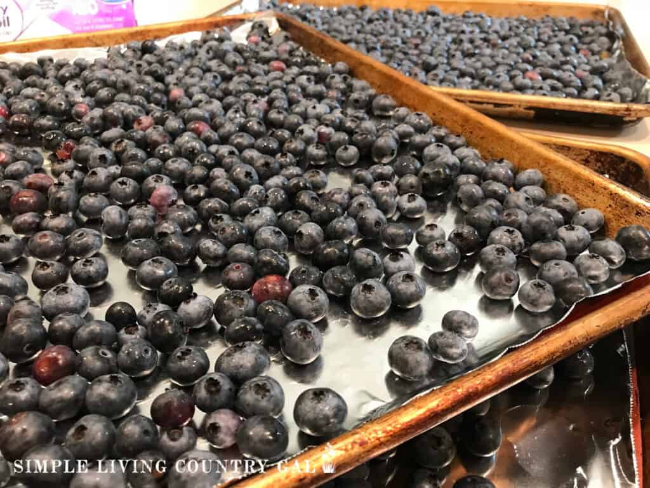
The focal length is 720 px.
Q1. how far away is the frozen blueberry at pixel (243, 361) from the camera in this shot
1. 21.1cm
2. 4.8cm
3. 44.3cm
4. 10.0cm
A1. 1. 21.1cm

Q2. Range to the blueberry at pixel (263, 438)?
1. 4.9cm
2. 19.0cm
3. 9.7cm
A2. 2. 19.0cm

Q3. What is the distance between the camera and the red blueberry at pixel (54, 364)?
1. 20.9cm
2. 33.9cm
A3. 1. 20.9cm

